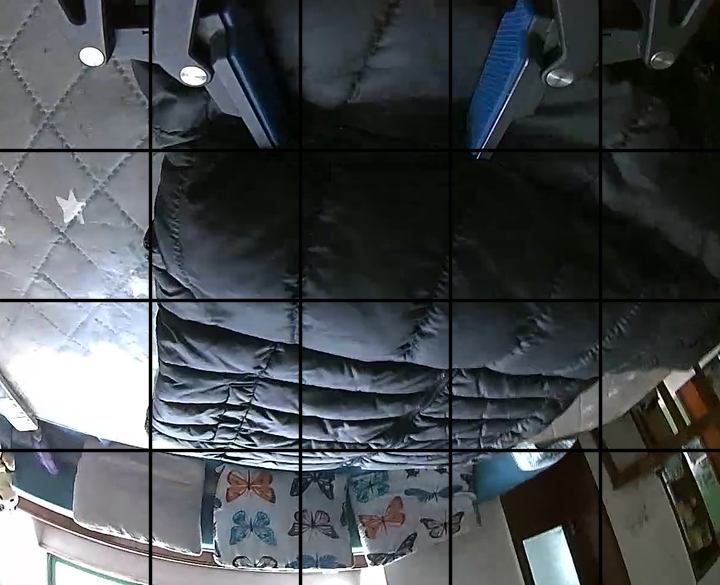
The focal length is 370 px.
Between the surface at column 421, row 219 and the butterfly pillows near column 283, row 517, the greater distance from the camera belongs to the butterfly pillows near column 283, row 517.
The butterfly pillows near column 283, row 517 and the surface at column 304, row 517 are 9.1 centimetres apart.
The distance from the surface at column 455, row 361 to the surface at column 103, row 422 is 48.2 centimetres.
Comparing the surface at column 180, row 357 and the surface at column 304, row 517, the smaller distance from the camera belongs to the surface at column 180, row 357.
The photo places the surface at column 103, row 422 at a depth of 39.4 centimetres.
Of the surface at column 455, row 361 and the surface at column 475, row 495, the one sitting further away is the surface at column 475, row 495.
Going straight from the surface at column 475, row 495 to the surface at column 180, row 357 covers 181.8 centimetres.
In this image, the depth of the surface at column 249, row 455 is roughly 37.8 centimetres.
